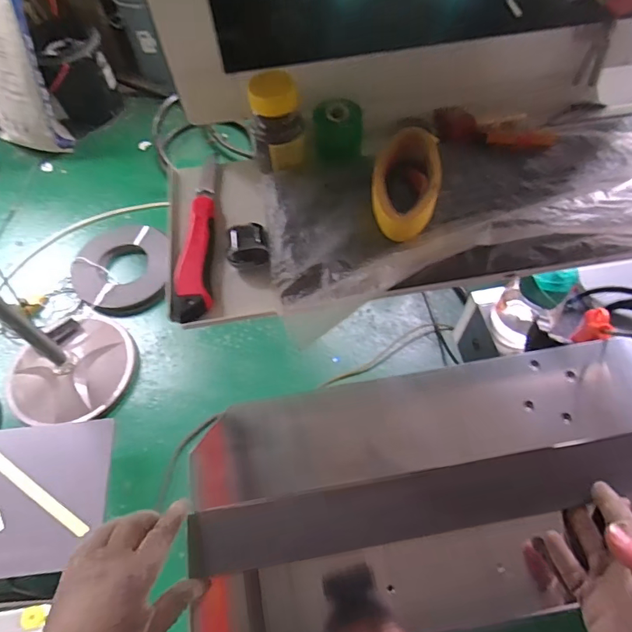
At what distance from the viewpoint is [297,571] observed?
92.5cm

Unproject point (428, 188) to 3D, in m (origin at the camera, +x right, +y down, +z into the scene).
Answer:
(0.105, -0.119, 0.426)

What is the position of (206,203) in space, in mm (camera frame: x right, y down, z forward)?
(-116, -120, 483)

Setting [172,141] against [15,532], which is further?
[172,141]

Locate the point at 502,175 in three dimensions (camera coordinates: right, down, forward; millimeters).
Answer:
(191, -143, 463)

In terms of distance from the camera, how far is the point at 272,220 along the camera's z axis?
1.487 feet

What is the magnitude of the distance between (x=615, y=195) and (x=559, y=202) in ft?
0.16

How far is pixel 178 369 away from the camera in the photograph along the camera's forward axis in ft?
5.25

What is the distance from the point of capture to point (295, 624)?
882 millimetres

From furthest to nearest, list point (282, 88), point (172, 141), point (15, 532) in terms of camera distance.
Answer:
1. point (172, 141)
2. point (15, 532)
3. point (282, 88)

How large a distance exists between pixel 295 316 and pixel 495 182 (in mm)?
246

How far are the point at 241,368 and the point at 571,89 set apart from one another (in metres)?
1.30

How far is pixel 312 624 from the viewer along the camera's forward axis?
2.862 feet

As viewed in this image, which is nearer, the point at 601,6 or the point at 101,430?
the point at 601,6

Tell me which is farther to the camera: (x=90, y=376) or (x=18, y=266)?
(x=18, y=266)

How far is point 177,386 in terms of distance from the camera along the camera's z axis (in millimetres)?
1567

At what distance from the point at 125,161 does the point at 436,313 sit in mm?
1579

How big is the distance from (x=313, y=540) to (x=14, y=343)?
157.7 centimetres

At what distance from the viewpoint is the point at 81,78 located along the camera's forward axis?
2075 millimetres

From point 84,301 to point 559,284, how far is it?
1.58 metres

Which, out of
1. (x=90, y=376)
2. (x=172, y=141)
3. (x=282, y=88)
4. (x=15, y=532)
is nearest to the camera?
(x=282, y=88)

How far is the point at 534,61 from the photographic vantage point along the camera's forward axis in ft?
1.71

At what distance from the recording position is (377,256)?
1.354 ft
